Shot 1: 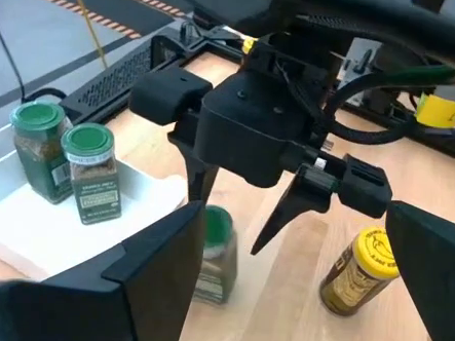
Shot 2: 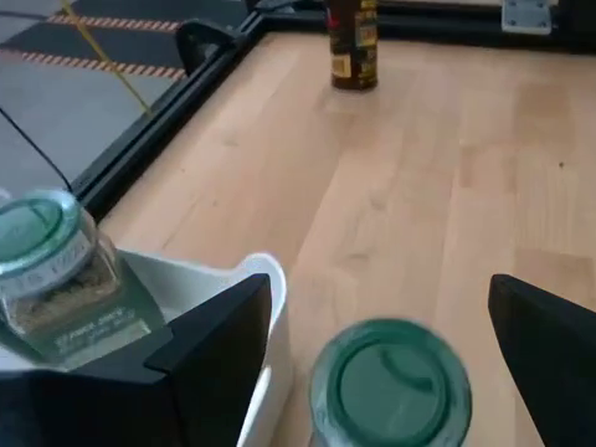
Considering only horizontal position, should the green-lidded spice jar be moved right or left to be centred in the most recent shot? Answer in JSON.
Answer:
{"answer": "right"}
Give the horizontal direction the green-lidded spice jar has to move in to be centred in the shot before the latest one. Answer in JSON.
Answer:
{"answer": "right"}
